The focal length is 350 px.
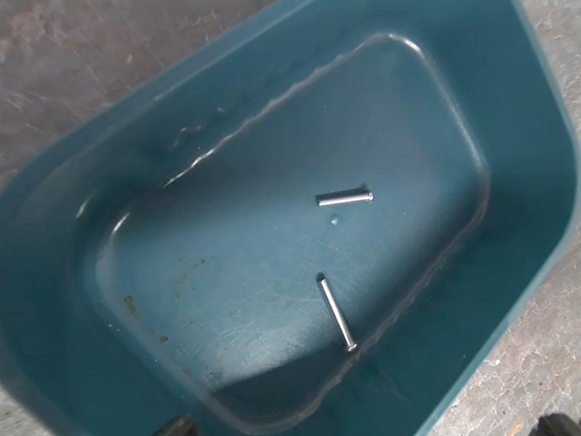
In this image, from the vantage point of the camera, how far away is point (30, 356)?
0.112 metres

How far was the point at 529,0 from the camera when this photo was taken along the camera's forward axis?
0.241m

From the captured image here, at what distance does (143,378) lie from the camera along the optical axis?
0.508 ft

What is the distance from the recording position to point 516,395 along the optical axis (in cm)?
23.2

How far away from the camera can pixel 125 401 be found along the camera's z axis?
13.4 cm

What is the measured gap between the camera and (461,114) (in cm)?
21.7

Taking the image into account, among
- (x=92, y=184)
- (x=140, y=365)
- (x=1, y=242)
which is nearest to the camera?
(x=1, y=242)

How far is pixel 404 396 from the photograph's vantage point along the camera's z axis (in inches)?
6.17

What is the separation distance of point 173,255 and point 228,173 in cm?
4.5

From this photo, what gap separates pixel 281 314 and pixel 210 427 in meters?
0.057

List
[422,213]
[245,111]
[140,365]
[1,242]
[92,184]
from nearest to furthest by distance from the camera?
[1,242]
[92,184]
[140,365]
[245,111]
[422,213]

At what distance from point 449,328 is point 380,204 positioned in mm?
77

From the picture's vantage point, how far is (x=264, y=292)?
18.6 centimetres

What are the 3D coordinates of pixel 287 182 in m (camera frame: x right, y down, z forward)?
(0.000, -0.017, 0.191)

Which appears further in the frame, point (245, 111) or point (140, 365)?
point (245, 111)

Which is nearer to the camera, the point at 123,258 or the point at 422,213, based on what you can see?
the point at 123,258

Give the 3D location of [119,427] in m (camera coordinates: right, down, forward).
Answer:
(-0.053, 0.063, 0.122)

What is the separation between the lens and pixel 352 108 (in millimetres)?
201

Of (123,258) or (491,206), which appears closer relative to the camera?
(123,258)

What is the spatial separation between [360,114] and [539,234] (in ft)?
0.400

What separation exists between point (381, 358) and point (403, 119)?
0.440 ft

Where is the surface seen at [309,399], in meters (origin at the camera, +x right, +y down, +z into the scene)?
(0.011, 0.094, 0.190)

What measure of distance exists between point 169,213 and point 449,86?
179 millimetres
